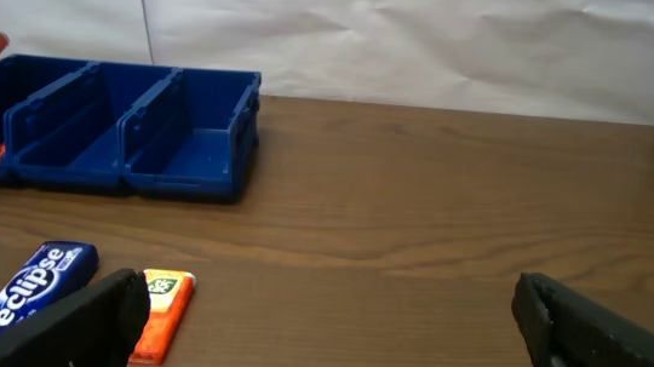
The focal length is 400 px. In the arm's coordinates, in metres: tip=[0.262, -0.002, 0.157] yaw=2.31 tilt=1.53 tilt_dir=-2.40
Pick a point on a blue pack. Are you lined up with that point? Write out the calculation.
Blue pack: pixel (55, 274)
Spot straight below the gripper: below the image
Gap right in the image ≈ -0.184 m
Gap up in the image ≈ 0.113 m
Image right, in the arm's axes = (cos(yaw), sin(yaw)) = (cos(2.31), sin(2.31)) = (-0.674, 0.739)
Image up, in the arm's axes = (-sin(yaw), cos(yaw)) = (-0.739, -0.674)
Move = gap right * image right + gap up * image up = -0.184 * (-0.674, 0.739) + 0.113 * (-0.739, -0.674) = (0.041, -0.212) m
Goal = tip + move = (0.262, -0.002) + (0.041, -0.212) = (0.303, -0.214) m
Distance to move = sqrt(0.041^2 + (-0.212)^2) = 0.216 m
Lined up (within 0.02 m)? 0.216 >= 0.02, so no
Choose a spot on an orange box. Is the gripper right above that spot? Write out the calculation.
Orange box: pixel (171, 282)
Spot straight below the gripper: below the image
Gap right in the image ≈ -0.109 m
Gap up in the image ≈ 0.120 m
Image right, in the arm's axes = (cos(yaw), sin(yaw)) = (cos(2.31), sin(2.31)) = (-0.674, 0.739)
Image up, in the arm's axes = (-sin(yaw), cos(yaw)) = (-0.739, -0.674)
Move = gap right * image right + gap up * image up = -0.109 * (-0.674, 0.739) + 0.120 * (-0.739, -0.674) = (-0.015, -0.161) m
Goal = tip + move = (0.262, -0.002) + (-0.015, -0.161) = (0.247, -0.163) m
Distance to move = sqrt((-0.015)^2 + (-0.161)^2) = 0.162 m
Lined up (within 0.02 m)? 0.162 >= 0.02, so no
